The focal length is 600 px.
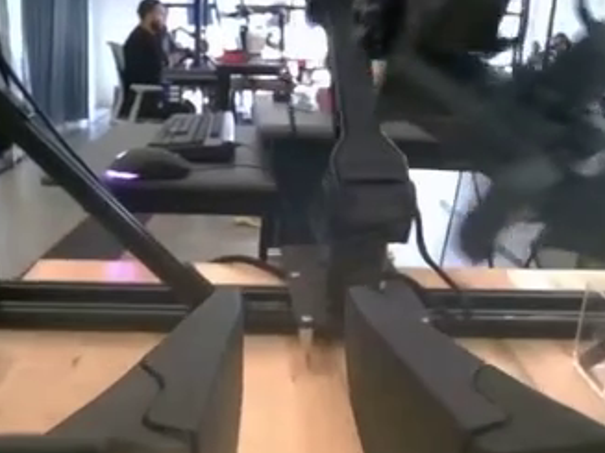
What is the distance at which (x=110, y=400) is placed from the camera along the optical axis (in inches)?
2.51

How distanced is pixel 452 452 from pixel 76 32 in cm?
508.9

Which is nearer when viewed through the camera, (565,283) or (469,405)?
(469,405)

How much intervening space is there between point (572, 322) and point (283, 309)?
278mm

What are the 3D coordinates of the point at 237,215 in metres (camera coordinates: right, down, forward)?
(-0.097, -0.017, 0.881)

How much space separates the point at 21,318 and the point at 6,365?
2.71 inches

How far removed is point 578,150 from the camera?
1.090 ft

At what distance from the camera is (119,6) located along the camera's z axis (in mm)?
4593

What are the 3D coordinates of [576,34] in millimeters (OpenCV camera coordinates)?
(138, -98, 316)

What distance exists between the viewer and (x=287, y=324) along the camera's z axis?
565mm

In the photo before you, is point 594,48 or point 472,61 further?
point 472,61

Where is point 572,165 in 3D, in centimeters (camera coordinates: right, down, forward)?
(13.9, -3.2, 32.6)

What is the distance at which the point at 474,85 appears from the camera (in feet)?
1.15

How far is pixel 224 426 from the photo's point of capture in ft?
0.24

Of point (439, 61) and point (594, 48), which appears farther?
point (439, 61)

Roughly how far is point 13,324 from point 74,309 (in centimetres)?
5.8

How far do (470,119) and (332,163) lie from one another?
0.21 metres

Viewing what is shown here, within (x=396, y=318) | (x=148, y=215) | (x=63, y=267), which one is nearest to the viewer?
(x=396, y=318)

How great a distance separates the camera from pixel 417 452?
0.08 m

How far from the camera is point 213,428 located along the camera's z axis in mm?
65

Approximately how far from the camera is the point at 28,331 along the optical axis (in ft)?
1.75

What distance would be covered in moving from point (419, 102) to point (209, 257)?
43.5 cm

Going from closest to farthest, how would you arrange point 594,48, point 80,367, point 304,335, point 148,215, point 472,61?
point 594,48 < point 472,61 < point 80,367 < point 304,335 < point 148,215
